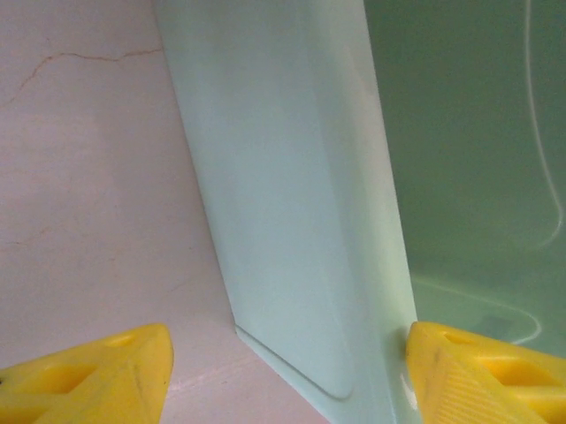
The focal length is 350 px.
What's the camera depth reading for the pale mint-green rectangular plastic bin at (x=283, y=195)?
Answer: 12.6 cm
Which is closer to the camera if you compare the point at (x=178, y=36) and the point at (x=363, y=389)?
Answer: the point at (x=363, y=389)
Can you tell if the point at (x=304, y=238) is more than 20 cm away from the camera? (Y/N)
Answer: N
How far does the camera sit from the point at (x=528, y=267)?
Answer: 27.2 cm
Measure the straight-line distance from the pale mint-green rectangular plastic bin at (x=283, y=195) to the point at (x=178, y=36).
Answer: 13.7 cm
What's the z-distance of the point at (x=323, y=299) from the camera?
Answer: 11.8 cm
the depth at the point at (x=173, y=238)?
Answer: 24.8 cm
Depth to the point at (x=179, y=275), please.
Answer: 25.0 cm
